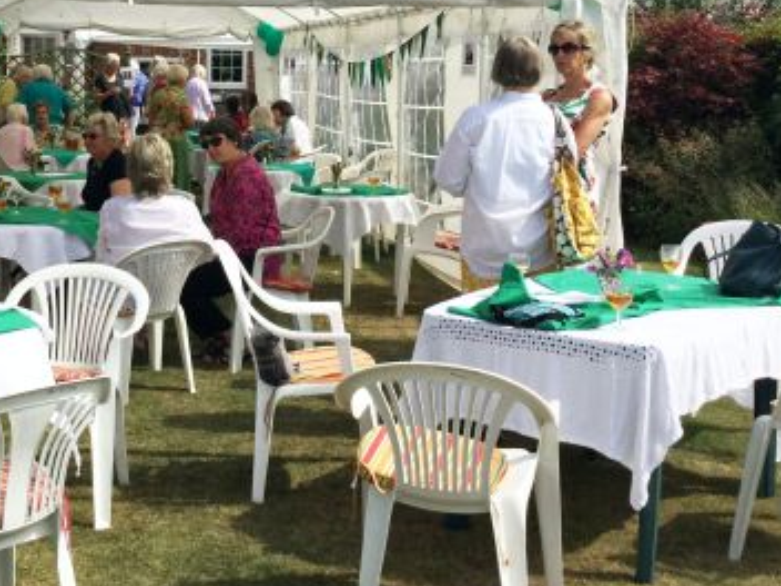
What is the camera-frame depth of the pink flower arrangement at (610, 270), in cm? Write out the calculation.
Edges: (629, 251), (600, 282)
Actual size parallel to the image plane: about 15.6 cm
Size in the image = sqrt((629 - 600)^2 + (282 - 251)^2) = 42 px
Focal length: about 1190 px
Distance = focal length * actual size / size in the image = 1190 * 15.6 / 42 = 442.0 cm
